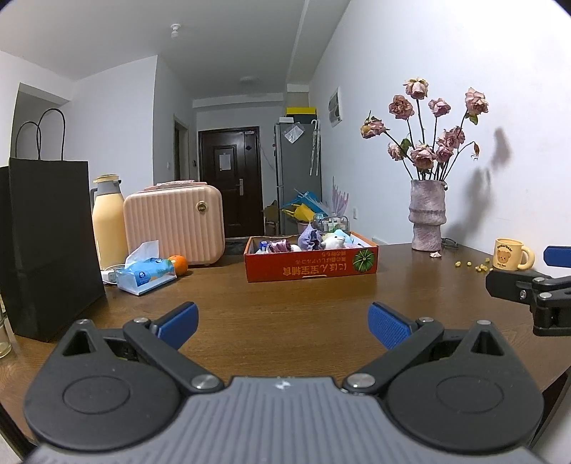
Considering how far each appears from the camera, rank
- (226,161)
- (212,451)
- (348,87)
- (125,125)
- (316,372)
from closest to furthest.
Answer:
1. (212,451)
2. (316,372)
3. (348,87)
4. (125,125)
5. (226,161)

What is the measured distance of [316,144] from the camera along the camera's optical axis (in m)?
3.25

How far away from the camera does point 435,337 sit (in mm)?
77

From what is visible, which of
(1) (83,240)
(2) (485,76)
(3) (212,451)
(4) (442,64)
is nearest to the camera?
(3) (212,451)

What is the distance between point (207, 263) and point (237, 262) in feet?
0.29

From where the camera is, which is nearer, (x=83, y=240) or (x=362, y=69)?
(x=83, y=240)

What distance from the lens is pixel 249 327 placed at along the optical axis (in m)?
0.42

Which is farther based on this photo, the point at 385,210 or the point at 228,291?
the point at 385,210

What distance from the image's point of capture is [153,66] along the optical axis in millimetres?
2415

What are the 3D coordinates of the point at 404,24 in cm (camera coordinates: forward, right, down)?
(94.9, 62.6, -111.8)

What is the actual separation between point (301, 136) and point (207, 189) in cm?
277.9

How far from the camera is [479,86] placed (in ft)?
2.07

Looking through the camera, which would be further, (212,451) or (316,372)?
(316,372)

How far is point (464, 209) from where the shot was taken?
0.86 metres

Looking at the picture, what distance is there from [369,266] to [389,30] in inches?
55.94

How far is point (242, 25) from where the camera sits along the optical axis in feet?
6.86

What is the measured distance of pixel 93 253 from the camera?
1.689 feet

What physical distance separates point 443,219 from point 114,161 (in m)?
3.20

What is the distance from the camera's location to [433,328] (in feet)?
0.27

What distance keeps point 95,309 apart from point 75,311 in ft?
0.16

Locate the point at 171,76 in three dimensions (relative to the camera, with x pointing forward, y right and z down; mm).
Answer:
(2995, -1568, -2264)

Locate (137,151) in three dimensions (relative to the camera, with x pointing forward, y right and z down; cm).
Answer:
(260.2, -167.3, -98.8)

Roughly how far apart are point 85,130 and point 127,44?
1.19m
